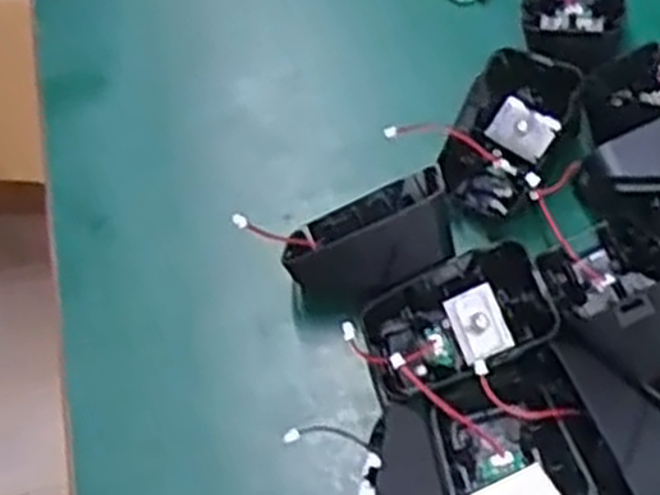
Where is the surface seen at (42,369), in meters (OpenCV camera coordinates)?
(-0.352, 0.149, 1.275)

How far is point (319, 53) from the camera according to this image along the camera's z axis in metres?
0.500

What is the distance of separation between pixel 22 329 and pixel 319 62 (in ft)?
2.933

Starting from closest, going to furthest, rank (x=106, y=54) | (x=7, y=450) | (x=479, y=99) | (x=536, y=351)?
(x=536, y=351) → (x=479, y=99) → (x=106, y=54) → (x=7, y=450)

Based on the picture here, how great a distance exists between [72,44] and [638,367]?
0.314 metres

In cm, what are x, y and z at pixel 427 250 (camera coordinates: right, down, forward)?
(3.7, 0.1, 38.8)

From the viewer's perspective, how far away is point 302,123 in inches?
18.32

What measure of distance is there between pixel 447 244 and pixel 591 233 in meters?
0.070

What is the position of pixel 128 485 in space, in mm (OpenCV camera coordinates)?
(-76, 90, 391)

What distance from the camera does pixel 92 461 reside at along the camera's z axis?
39.8 cm

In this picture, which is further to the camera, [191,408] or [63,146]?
[63,146]

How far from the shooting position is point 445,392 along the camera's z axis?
37.4 cm

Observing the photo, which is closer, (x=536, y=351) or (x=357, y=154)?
(x=536, y=351)

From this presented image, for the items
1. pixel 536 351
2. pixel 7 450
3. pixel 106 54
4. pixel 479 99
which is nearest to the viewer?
pixel 536 351

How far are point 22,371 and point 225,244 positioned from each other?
0.926m

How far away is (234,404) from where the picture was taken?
40.5 centimetres

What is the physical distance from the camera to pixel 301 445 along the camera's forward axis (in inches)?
15.50

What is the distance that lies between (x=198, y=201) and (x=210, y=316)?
5.4 cm

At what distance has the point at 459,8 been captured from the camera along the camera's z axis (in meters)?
0.492

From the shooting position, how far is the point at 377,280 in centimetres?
39.5

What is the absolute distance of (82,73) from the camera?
19.42 inches

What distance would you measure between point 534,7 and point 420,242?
0.480ft
